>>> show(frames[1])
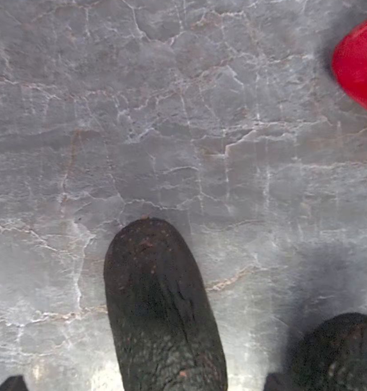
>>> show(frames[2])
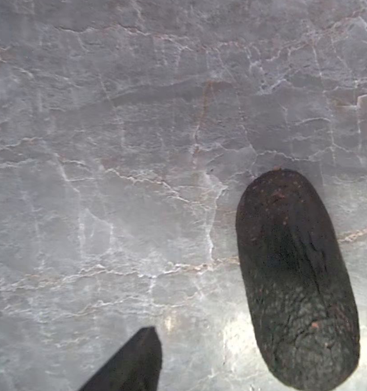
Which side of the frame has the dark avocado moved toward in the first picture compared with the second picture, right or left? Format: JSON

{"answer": "left"}

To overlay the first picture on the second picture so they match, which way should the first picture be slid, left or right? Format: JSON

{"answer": "right"}

